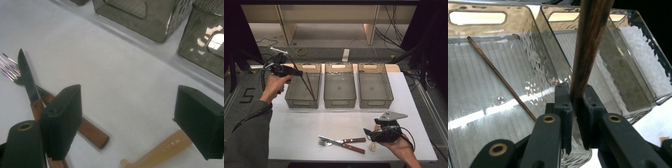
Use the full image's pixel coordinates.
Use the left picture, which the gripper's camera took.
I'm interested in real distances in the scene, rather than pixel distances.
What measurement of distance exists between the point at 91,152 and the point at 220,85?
0.595 ft

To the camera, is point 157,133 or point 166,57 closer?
point 157,133

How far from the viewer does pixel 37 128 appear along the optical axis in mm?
63

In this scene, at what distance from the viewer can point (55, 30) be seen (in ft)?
0.906

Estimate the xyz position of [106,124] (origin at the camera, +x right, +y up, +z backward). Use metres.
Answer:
(-0.007, -0.048, -0.180)

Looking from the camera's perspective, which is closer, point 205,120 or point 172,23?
point 205,120

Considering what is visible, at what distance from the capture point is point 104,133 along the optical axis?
0.165 metres

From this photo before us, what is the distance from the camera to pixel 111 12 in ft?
0.849

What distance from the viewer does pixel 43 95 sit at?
0.201 metres

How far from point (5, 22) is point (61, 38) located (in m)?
0.135

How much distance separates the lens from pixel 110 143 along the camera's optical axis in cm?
16.9

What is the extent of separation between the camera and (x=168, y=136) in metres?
0.167

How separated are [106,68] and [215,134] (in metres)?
0.171

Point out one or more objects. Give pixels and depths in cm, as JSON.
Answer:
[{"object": "pale handle", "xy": [165, 148], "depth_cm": 15.0}]

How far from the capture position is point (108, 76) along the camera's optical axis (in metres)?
0.215

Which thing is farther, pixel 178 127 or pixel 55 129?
pixel 178 127

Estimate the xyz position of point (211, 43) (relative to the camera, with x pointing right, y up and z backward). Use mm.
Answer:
(116, 47, -175)

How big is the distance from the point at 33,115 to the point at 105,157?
10.5cm
